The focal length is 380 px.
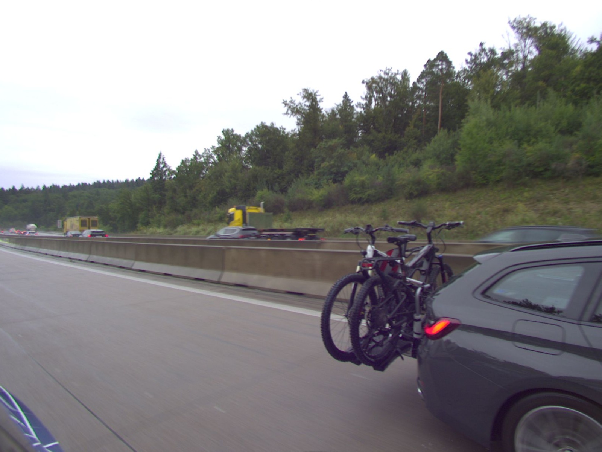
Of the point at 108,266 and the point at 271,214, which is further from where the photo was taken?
the point at 271,214

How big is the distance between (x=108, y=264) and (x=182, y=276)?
6.64 m

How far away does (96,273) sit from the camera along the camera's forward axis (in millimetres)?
14576

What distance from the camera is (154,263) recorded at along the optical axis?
540 inches

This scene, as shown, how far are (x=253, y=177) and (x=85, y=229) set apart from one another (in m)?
31.7

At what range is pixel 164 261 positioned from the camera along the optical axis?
1312 cm

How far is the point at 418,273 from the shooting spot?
2861 mm

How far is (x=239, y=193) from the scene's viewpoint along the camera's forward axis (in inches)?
3048

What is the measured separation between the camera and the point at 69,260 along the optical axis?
21.3 metres

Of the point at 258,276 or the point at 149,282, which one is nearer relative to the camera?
the point at 258,276

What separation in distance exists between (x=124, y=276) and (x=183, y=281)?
3.14 metres

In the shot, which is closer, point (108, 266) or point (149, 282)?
point (149, 282)

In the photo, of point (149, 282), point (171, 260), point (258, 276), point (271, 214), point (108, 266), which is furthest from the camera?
point (271, 214)

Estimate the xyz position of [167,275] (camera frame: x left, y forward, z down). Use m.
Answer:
(4.45, 12.69, 1.58)

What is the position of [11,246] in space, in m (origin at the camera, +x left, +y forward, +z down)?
(29.14, 39.15, 2.02)

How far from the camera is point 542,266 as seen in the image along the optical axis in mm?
2096

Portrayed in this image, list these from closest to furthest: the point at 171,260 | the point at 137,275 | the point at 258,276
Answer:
the point at 258,276
the point at 171,260
the point at 137,275

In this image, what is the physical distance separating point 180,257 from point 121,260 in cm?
491

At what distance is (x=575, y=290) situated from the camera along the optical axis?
76.0 inches

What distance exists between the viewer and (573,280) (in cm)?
198

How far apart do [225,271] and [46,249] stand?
22.2 m

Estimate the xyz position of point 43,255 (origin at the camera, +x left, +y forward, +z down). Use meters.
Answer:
(17.15, 25.84, 1.94)

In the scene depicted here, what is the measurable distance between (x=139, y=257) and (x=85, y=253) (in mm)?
7012
